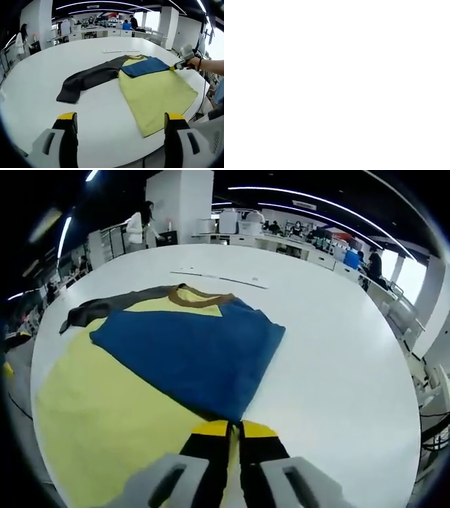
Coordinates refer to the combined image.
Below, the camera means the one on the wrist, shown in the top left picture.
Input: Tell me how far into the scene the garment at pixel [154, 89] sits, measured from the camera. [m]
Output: 0.280 m.
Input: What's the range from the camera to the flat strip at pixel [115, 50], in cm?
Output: 56.9 cm.
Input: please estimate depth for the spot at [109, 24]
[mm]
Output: 4414 mm.
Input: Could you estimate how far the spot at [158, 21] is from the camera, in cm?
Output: 314.9 cm.
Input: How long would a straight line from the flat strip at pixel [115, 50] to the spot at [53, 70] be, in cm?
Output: 46.1 cm.
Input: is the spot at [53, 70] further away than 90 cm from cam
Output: Nope.
